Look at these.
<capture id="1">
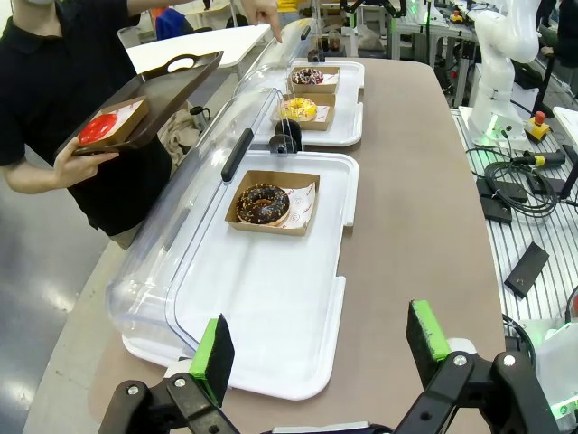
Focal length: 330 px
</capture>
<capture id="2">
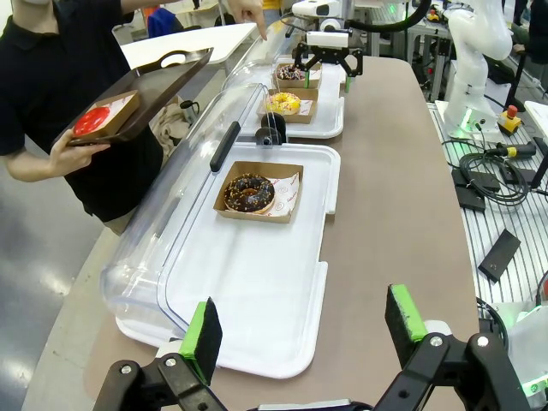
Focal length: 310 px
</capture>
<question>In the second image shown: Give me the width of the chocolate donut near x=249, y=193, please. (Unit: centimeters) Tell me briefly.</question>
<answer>Roughly 9.1 cm.</answer>
